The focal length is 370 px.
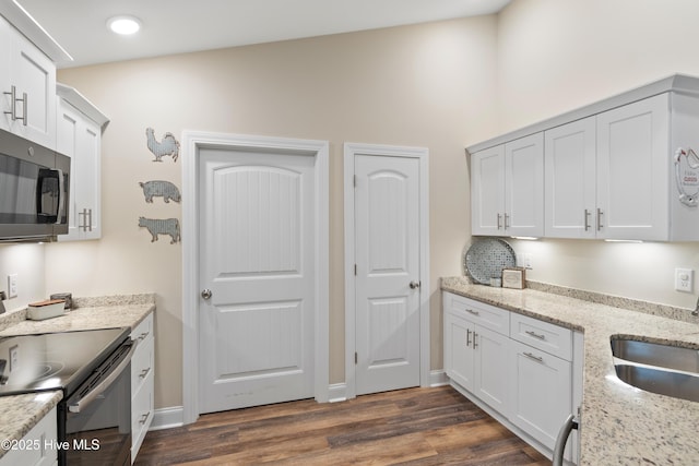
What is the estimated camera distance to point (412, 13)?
2967 mm

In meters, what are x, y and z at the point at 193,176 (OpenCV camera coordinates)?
(-1.11, -0.40, 2.64)

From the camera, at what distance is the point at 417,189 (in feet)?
10.5

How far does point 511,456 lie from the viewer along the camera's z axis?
2246 millimetres

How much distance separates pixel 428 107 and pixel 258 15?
156cm

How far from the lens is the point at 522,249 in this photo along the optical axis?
10.4 feet

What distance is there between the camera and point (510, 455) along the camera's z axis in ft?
7.41

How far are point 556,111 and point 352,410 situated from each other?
9.14 ft

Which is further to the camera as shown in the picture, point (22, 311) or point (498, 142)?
point (498, 142)

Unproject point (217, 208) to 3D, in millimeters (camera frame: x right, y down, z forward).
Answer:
(-991, -181, 2787)

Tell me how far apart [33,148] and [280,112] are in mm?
1656

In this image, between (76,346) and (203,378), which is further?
(203,378)

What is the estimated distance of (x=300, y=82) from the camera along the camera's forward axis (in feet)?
9.52

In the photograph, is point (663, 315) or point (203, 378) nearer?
point (663, 315)

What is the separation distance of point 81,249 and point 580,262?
3436 mm

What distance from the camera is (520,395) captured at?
2367 millimetres

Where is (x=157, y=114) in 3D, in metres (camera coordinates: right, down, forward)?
(-1.34, -0.83, 2.58)

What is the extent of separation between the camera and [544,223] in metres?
2.58

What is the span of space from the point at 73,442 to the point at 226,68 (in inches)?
95.1

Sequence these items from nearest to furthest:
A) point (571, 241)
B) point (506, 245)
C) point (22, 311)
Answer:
1. point (22, 311)
2. point (571, 241)
3. point (506, 245)

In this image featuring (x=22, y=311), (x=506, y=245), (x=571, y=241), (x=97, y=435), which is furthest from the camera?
(x=506, y=245)

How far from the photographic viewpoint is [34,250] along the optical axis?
7.40ft

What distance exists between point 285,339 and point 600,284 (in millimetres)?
2311
